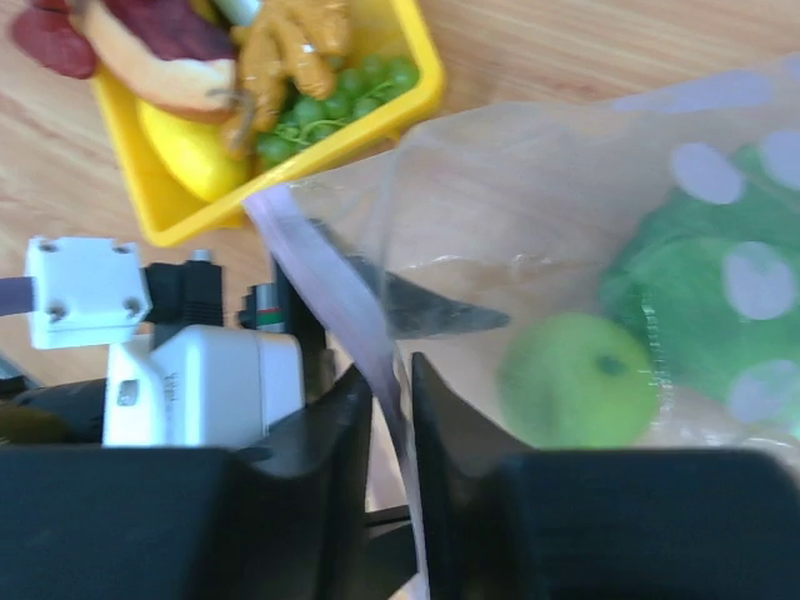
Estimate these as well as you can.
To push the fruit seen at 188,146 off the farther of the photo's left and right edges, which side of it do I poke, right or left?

left

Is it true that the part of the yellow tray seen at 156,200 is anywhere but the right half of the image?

yes

